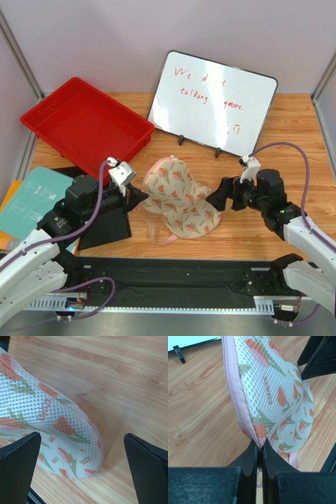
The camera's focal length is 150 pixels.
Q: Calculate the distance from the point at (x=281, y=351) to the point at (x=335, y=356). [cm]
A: 23.7 cm
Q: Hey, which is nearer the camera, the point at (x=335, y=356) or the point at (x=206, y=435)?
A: The point at (x=335, y=356)
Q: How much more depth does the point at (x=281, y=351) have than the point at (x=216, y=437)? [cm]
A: 12.3 cm
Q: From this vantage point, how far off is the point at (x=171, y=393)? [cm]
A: 36.6 cm
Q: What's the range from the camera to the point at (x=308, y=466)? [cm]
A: 32.2 cm
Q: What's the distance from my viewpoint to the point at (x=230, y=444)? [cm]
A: 32.8 cm
